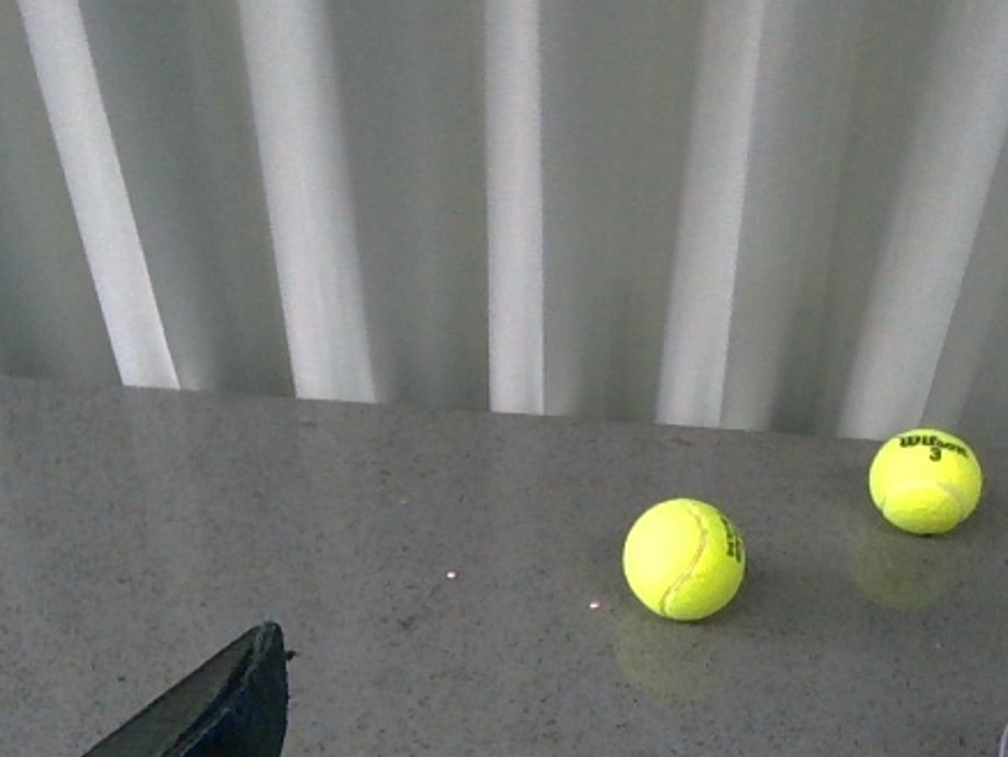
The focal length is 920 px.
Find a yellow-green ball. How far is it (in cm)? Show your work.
Location: (923, 474)
Edge pixels: (870, 481), (981, 481)
Span in pixels = 981 - 870 = 111 px
Physical span: about 6.8 cm
Distance = focal length * physical span / span in pixels = 920 * 6.8 / 111 = 56.4 cm
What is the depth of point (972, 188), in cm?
59.9
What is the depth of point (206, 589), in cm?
52.4
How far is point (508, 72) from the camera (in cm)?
58.0
